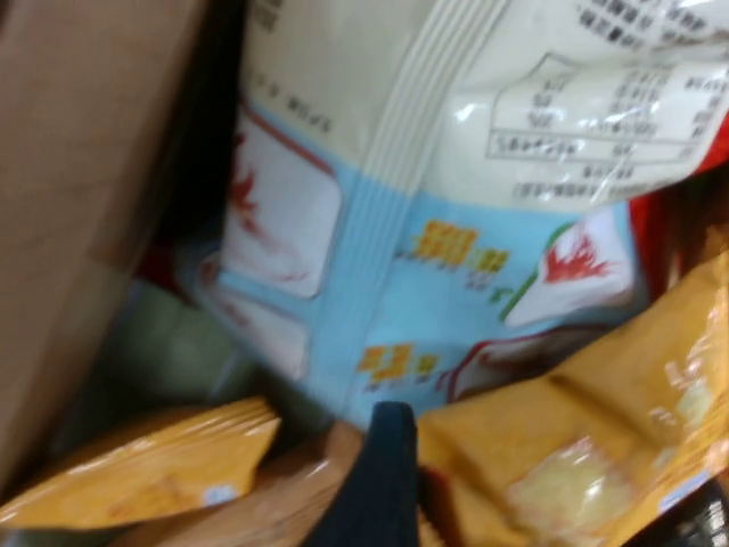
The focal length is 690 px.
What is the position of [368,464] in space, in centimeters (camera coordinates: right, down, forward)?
(0.1, 2.4, 8.9)

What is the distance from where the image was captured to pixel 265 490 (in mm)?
216

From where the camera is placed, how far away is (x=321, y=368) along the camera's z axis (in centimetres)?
14.8

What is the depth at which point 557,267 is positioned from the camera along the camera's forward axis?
5.16 inches

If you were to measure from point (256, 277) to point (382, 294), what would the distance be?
2.5 centimetres

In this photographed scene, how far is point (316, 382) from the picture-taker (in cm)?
15.3

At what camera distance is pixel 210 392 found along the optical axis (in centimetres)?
22.6

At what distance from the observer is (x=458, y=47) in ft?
0.326

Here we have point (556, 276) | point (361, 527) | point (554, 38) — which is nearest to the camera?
point (361, 527)

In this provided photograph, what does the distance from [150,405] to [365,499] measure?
16.1cm

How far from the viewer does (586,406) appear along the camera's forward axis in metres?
0.112

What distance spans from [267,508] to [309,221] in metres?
0.128

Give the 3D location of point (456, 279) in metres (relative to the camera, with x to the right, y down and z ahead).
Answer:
(0.018, -0.001, 0.128)

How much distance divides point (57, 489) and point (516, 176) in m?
0.126

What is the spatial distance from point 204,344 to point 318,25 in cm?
13.7

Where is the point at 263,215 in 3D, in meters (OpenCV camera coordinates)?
(-0.018, -0.012, 0.127)

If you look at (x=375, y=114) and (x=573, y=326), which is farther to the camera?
(x=573, y=326)

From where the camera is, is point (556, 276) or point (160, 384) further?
point (160, 384)

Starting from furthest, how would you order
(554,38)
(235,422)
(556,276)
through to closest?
(235,422)
(556,276)
(554,38)

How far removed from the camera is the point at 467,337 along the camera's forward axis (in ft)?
0.463

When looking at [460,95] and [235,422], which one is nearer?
[460,95]

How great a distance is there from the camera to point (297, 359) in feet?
0.488

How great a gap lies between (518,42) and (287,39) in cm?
3.5
